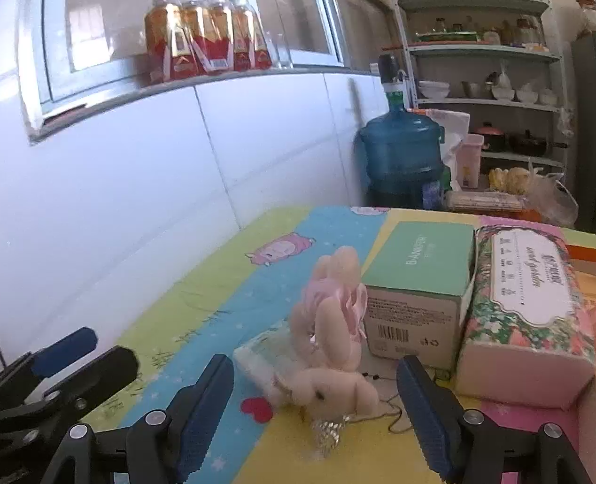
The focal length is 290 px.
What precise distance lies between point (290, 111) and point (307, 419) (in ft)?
1.963

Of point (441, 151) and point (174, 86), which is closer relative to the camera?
point (174, 86)

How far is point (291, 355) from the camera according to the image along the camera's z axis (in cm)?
17.5

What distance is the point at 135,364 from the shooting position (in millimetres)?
115

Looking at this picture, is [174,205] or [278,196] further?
[278,196]

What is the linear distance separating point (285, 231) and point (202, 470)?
0.337 m

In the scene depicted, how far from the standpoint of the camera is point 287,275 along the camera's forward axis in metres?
0.321

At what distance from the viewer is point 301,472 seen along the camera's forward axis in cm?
12.7

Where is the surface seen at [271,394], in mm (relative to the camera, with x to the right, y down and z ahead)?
(-18, 94, 162)

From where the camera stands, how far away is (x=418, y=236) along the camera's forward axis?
0.196m

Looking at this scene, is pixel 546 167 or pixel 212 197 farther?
pixel 546 167

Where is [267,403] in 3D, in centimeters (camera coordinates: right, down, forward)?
(-2.3, 11.1, 17.9)

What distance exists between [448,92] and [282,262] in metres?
1.748

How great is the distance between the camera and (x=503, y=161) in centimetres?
144.4

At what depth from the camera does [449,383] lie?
0.151 m

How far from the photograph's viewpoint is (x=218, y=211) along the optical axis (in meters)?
0.456

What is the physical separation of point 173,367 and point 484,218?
1.342 feet
